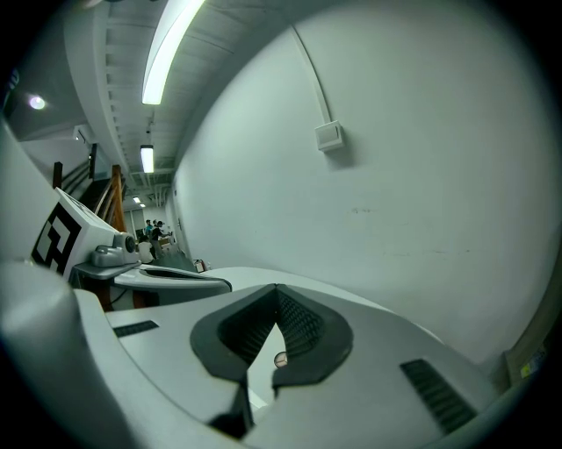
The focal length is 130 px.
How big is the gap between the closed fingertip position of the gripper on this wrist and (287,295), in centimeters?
2.1

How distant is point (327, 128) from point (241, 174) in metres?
0.596

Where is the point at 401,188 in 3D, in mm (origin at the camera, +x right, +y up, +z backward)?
(376, 99, -316)

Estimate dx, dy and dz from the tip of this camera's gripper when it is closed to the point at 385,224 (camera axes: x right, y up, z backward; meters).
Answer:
(0.353, 0.044, -0.260)

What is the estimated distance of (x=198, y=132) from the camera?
129.9 cm

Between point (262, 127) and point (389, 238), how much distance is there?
2.549ft

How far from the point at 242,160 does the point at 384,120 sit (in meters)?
0.758

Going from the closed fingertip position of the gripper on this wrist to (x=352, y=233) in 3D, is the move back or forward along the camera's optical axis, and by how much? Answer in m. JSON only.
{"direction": "forward", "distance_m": 0.339}

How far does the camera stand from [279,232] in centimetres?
68.7

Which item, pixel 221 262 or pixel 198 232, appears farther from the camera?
pixel 198 232

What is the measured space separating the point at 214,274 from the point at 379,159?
98.6cm

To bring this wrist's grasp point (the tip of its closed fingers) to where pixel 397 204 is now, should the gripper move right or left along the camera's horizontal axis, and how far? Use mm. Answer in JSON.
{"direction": "right", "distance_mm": 376}

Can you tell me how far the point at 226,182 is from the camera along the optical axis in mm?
971

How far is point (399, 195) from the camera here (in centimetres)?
32.5

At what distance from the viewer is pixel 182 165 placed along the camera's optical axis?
2.033 metres

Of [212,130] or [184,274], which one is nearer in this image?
[184,274]

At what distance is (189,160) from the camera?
1.660m

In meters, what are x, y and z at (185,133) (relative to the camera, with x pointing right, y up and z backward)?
(-1.578, 1.484, -1.736)

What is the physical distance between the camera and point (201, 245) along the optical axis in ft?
5.886

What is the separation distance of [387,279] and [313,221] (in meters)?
0.359

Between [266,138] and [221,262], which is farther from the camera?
[221,262]

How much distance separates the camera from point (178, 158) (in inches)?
86.96

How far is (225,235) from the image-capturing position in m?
1.142

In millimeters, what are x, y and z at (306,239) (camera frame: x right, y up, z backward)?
(121, -84, -587)

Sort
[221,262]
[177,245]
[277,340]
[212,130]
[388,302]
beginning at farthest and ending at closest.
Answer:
[177,245], [221,262], [212,130], [388,302], [277,340]

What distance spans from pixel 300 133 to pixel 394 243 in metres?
0.550

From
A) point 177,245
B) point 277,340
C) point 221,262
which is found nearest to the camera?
point 277,340
